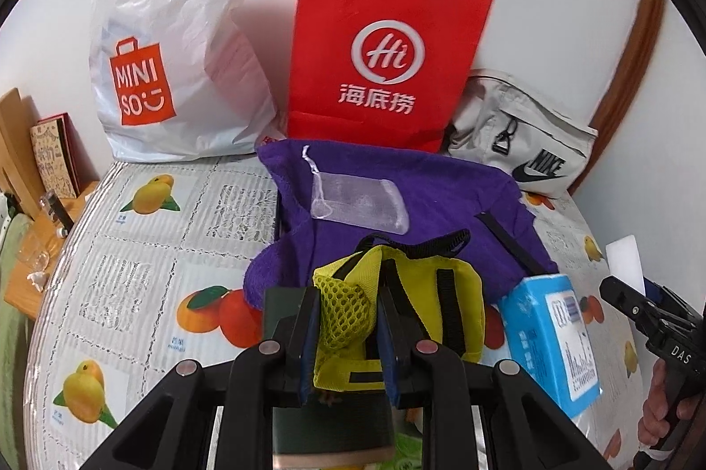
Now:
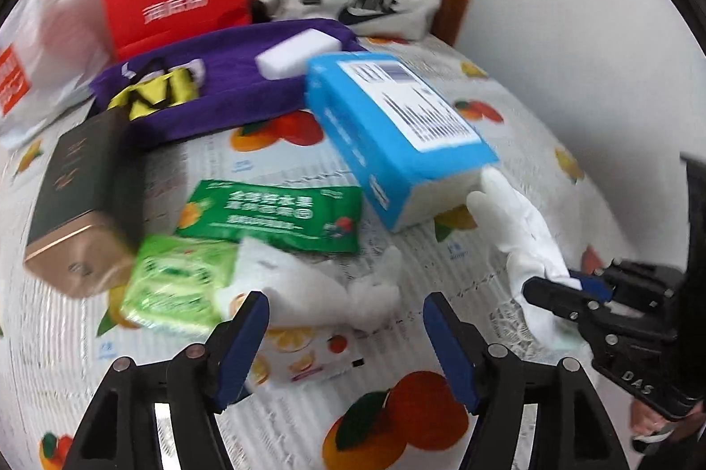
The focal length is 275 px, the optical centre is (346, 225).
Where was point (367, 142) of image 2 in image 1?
[547, 385]
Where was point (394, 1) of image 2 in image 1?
[559, 166]
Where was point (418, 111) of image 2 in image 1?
[578, 361]
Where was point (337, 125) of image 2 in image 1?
[526, 351]
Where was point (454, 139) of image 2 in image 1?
[587, 385]
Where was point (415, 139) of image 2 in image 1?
[572, 391]
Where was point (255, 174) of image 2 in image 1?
hidden
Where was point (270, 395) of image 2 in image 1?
out of view
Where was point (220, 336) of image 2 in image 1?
on the gripper
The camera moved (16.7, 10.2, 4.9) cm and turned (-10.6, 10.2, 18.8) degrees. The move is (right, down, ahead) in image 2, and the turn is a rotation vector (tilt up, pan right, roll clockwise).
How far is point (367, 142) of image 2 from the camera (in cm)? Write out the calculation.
In image 1: (547, 385)
Lens distortion: too large to triangulate
Depth ~ 16.8 cm
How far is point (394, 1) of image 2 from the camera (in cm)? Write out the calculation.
In image 1: (559, 166)
Lens distortion: too large to triangulate
Depth ~ 35.1 cm
